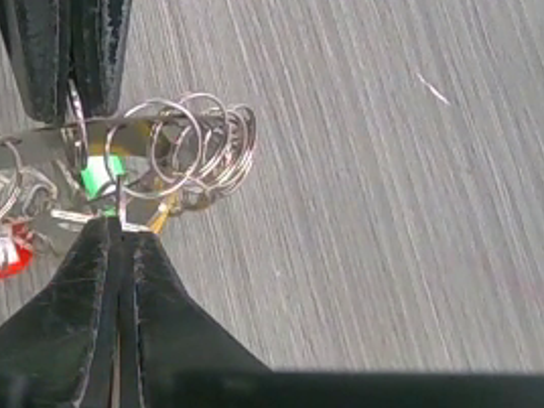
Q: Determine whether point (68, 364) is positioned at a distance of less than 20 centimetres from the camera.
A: Yes.
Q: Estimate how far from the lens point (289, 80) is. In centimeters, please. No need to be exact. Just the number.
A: 39
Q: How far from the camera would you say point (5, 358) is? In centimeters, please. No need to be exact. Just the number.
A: 8
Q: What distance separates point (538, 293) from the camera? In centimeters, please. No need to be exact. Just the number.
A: 44
